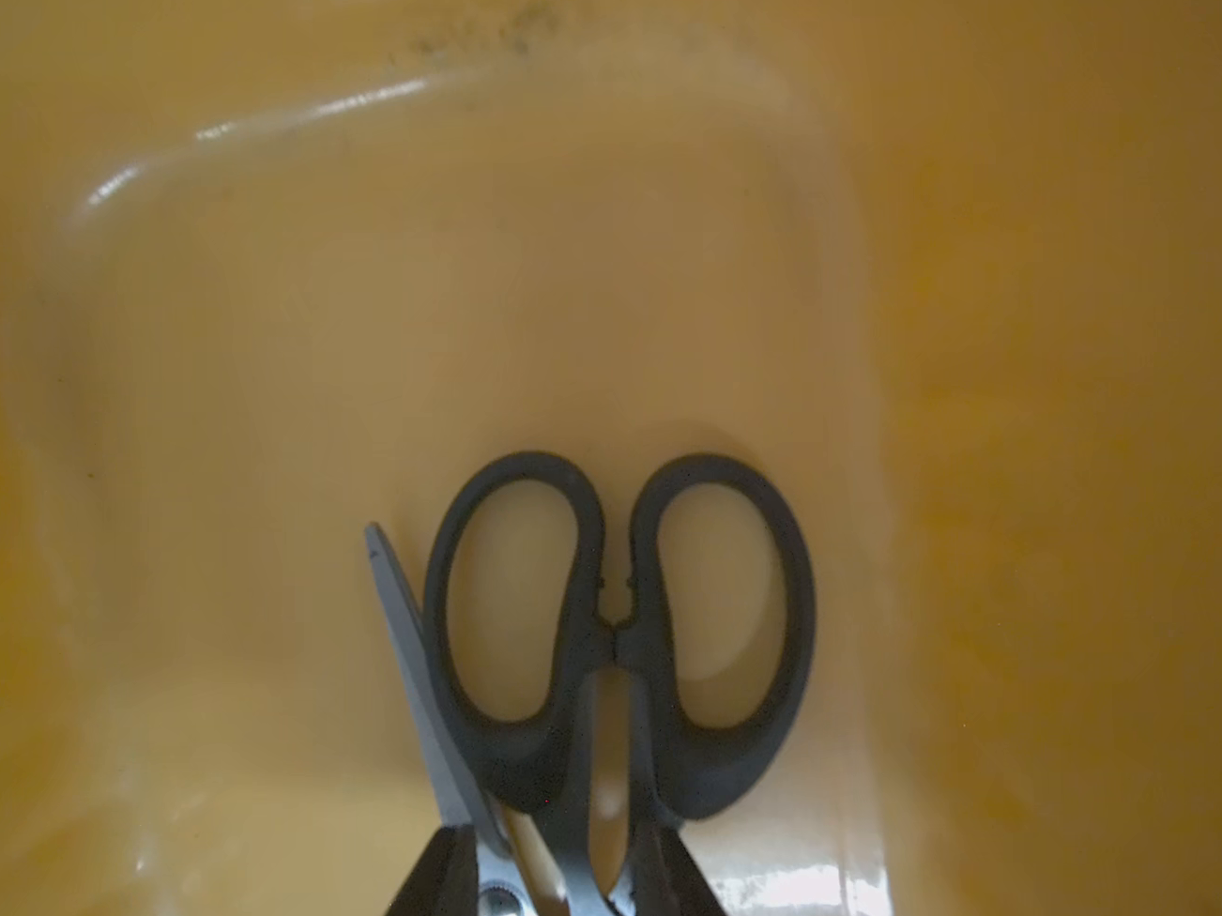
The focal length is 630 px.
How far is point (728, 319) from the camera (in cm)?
9.6
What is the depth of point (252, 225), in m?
0.103
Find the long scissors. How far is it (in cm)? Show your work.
Location: (523, 763)
Edge pixels: (433, 781), (803, 692)
Apparent span = √((803 − 433)² + (781 − 692)²) = 381 px
Actual span ≈ 6.4 cm
Depth = focal length × actual span ÷ apparent span = 630 × 6.4 ÷ 381 = 10.6 cm
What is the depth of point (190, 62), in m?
0.097
